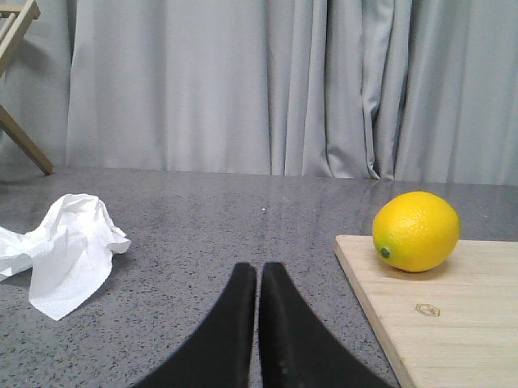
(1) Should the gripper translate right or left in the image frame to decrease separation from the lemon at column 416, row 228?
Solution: right
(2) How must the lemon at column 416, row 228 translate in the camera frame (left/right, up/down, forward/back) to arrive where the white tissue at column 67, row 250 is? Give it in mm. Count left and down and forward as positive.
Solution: [296, 22, 21]
